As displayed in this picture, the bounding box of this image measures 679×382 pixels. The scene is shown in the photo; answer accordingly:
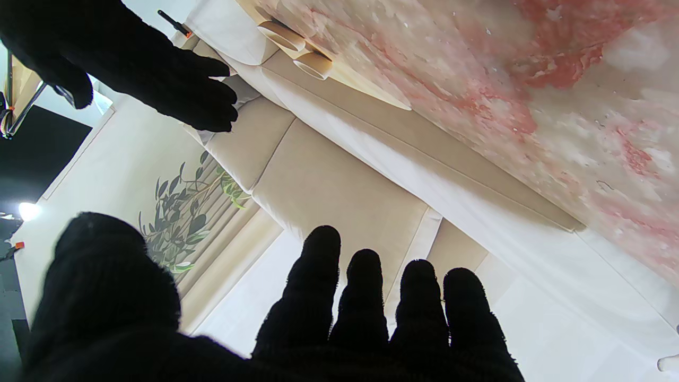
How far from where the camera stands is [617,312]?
41.0 centimetres

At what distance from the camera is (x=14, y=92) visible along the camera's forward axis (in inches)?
58.92

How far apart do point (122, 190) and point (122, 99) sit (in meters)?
0.350

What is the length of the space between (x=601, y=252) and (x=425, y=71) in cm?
38.1

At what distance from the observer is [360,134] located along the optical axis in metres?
0.629

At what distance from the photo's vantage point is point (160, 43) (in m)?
0.266

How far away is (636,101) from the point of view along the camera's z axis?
7.96 inches

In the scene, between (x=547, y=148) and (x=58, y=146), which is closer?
(x=547, y=148)

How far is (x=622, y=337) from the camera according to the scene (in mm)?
402

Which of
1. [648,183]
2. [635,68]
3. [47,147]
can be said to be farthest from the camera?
[47,147]

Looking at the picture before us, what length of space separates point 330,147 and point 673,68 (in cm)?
53.1

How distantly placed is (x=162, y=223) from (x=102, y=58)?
583 mm

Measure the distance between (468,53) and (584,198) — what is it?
25.3 cm

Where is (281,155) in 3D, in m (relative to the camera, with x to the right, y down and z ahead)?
(-0.145, -0.093, 0.678)

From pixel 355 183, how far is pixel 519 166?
0.290 m

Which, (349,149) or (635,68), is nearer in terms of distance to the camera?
(635,68)

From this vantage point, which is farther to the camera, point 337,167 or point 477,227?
point 337,167

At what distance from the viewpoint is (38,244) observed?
2.870 ft

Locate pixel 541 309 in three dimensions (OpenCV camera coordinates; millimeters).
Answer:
(303, 174, 439)

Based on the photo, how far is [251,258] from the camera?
61.4 centimetres

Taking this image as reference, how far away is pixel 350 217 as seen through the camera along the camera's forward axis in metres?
0.578

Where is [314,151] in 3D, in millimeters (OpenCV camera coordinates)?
(-64, -100, 653)

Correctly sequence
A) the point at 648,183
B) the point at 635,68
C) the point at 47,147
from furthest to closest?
the point at 47,147 → the point at 648,183 → the point at 635,68
